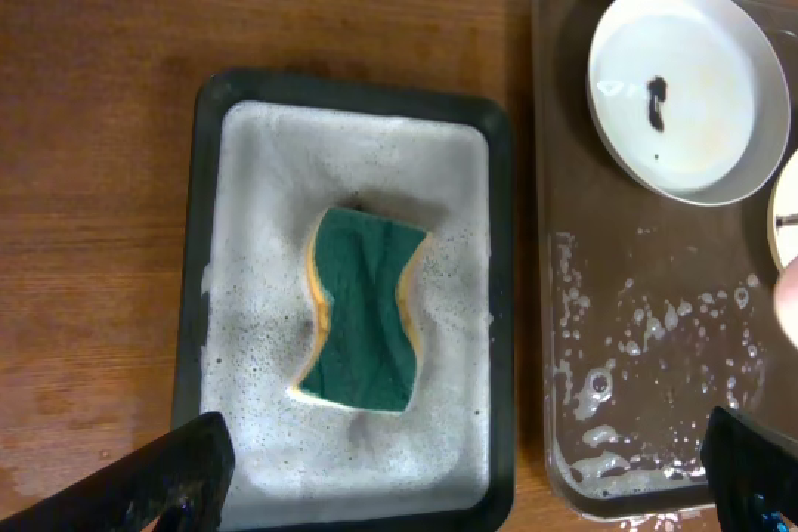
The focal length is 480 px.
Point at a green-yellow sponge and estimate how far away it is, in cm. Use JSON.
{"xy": [362, 253], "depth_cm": 28.4}
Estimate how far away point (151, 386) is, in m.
0.277
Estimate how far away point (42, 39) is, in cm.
28.5
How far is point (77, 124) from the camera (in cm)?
28.3
